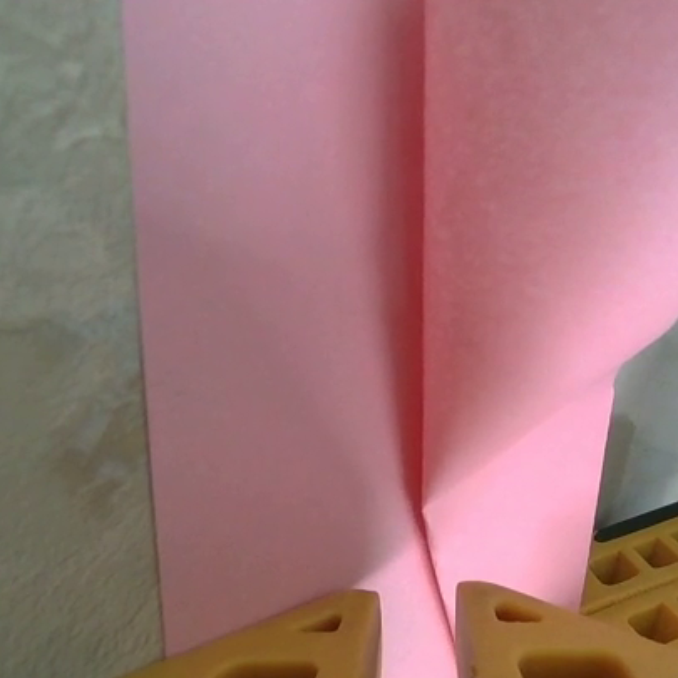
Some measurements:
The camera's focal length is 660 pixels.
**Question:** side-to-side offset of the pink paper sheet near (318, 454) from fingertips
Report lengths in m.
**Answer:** left 0.012

